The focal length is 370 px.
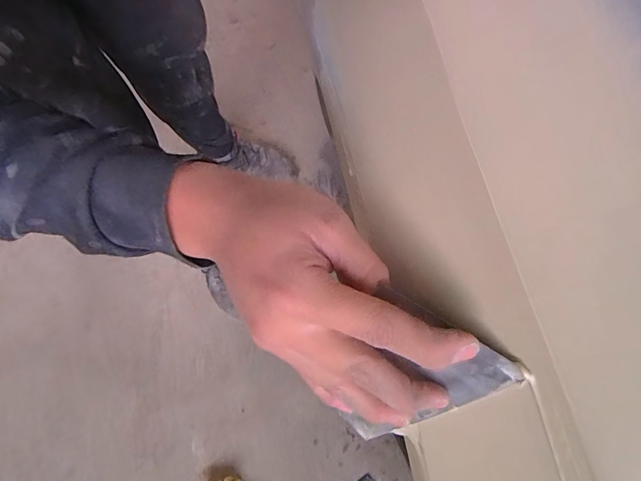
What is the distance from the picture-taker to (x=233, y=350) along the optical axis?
992 mm

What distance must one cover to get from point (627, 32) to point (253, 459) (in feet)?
3.260

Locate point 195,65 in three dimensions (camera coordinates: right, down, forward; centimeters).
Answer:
(-25.6, -36.3, 82.6)

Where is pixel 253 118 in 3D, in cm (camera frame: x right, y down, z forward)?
(-21.3, -40.3, 128.4)

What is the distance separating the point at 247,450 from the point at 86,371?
480 millimetres

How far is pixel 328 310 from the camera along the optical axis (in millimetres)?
163

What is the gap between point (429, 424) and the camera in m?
0.204

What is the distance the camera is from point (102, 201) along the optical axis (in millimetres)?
224

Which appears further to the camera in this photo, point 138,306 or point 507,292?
point 138,306

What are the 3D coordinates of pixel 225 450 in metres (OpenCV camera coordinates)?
(-0.222, 0.504, 0.889)

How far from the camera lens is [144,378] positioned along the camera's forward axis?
3.255 feet

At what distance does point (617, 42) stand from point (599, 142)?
0.039m

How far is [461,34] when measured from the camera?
0.186 meters

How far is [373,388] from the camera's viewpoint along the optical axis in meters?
0.179

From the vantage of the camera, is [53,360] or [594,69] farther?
[53,360]

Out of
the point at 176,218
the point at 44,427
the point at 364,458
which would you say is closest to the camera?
the point at 176,218

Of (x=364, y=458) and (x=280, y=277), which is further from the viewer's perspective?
(x=364, y=458)

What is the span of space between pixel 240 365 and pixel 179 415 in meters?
0.181

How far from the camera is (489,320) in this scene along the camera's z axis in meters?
0.169

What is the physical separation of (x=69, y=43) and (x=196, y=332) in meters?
0.710

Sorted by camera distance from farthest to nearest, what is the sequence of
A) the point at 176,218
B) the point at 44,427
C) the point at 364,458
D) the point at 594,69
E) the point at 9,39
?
the point at 44,427 → the point at 364,458 → the point at 9,39 → the point at 176,218 → the point at 594,69

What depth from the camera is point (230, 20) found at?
144.8 cm

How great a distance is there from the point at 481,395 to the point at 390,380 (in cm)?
4.7
